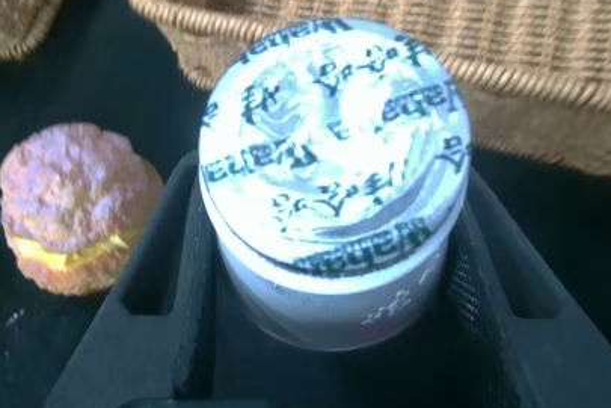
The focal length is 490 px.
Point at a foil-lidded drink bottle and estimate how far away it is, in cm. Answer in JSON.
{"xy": [334, 148], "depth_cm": 8.2}
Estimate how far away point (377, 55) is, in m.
0.090
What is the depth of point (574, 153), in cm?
20.7
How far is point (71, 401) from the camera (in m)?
0.067
